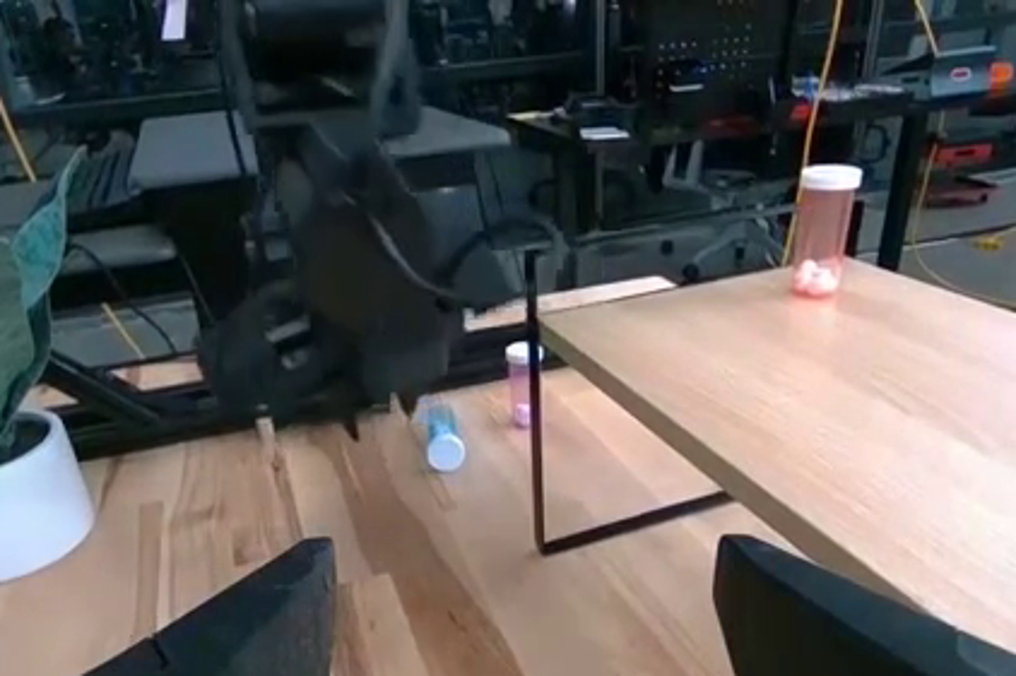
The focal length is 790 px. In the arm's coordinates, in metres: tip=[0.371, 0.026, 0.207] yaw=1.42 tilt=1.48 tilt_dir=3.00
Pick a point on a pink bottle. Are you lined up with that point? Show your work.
Pink bottle: at (829, 181)
Spot straight below the gripper: below the picture
Gap right in the picture ≈ 0.165 m
Gap up in the picture ≈ 0.300 m
Picture right, in the arm's axes = (cos(yaw), sin(yaw)) = (cos(1.42), sin(1.42)) = (0.150, 0.989)
Picture up, in the arm's axes = (-sin(yaw), cos(yaw)) = (-0.989, 0.150)
Move = gap right × picture right + gap up × picture up = 0.165 × (0.150, 0.989) + 0.300 × (-0.989, 0.150) = (-0.272, 0.208) m
Target = tip + move = (0.371, 0.026) + (-0.272, 0.208) = (0.099, 0.234) m
Distance to move = √((-0.272)² + 0.208²) = 0.342 m
Lined up (within 0.02 m)? 0.342 ≥ 0.02, so no
